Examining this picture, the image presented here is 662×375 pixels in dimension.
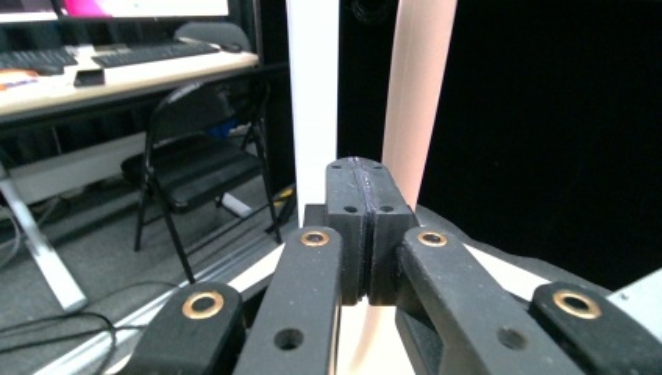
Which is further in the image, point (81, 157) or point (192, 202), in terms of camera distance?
point (81, 157)

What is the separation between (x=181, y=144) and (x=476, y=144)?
3.696 ft

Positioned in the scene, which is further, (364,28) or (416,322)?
(364,28)

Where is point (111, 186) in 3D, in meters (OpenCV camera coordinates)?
(-1.202, -0.007, 1.850)

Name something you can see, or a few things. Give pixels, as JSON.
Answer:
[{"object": "handle", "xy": [420, 86]}]

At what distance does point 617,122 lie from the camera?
94.5 centimetres

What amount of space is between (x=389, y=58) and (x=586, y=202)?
2.798 ft

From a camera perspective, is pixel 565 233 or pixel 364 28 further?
pixel 364 28

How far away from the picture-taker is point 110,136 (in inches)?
58.98

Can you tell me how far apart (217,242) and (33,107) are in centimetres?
82.4

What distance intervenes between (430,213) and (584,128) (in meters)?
0.62

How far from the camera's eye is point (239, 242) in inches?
59.08

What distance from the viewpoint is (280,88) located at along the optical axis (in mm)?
1337

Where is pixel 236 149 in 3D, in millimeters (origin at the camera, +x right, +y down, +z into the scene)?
(-373, -154, 1345)

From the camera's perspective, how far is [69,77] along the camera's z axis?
101.4 cm

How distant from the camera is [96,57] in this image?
1.21 meters

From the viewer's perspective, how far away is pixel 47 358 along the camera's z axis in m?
1.04

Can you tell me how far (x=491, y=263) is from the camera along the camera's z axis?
569 millimetres
